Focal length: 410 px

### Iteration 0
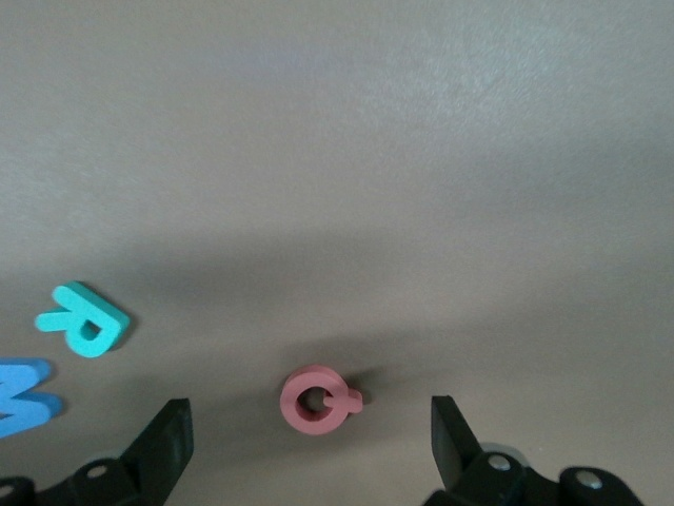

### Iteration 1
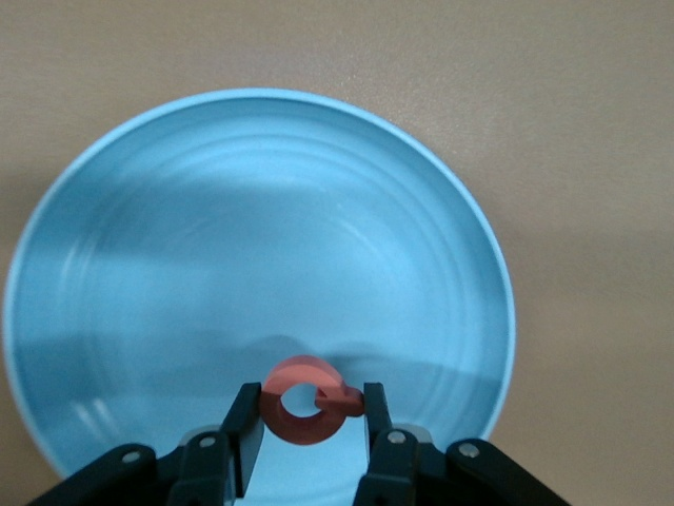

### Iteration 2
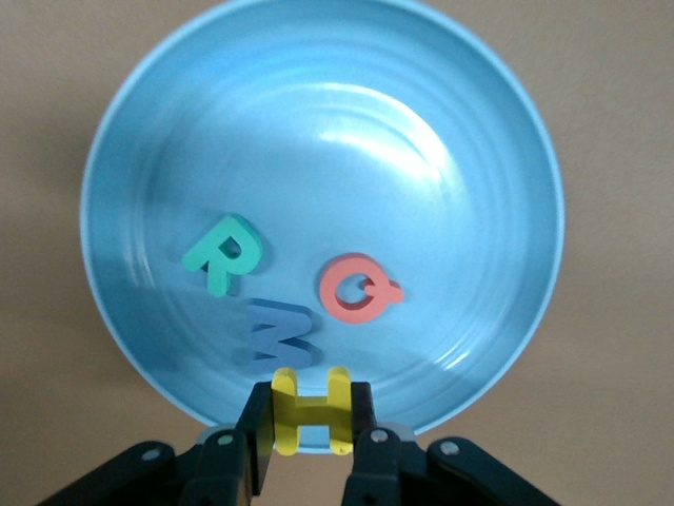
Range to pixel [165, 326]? 189 mm.
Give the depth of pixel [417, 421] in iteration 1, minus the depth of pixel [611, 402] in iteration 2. -36 mm.
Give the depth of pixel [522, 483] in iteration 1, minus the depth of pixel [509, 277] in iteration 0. -94 mm.
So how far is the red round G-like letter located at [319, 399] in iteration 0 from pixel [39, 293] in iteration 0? 143 mm.
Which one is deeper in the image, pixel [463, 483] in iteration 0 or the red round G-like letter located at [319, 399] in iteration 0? The red round G-like letter located at [319, 399] in iteration 0.
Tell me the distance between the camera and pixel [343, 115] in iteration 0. 176 mm.
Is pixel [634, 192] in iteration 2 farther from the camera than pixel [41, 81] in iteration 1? Yes.
